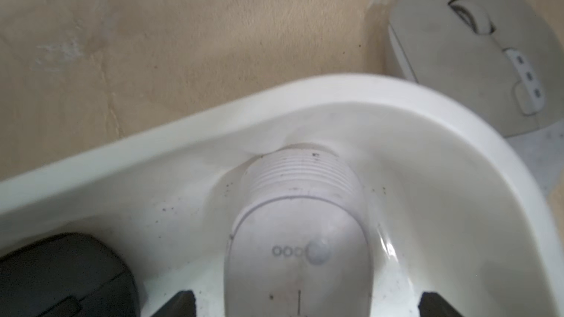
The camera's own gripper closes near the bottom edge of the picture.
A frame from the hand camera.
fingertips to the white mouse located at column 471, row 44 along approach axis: 1.3 in.
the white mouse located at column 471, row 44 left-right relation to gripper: Right.
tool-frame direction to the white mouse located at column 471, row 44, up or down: Up.
